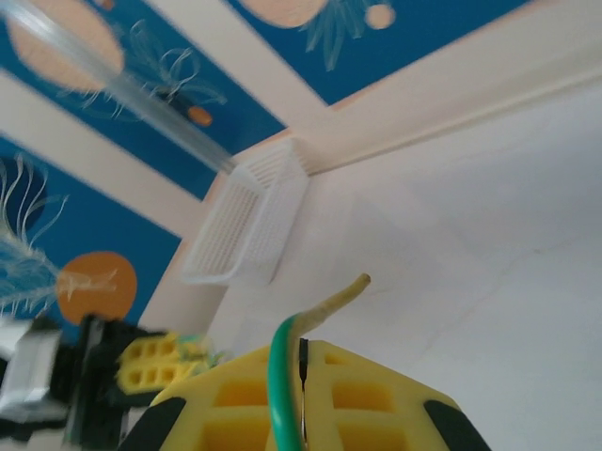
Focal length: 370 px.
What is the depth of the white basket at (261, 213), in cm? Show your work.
Actual span ≈ 33.6 cm
Edge pixels: (221, 284), (292, 141)
Span in the image = √((292 - 221)² + (284 - 141)²) = 160 px
Distance from the camera = focal length · actual span / span in the image = 370 · 33.6 / 160 = 77.7 cm
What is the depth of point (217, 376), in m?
0.072
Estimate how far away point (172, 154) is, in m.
0.918
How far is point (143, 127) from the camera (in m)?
0.879
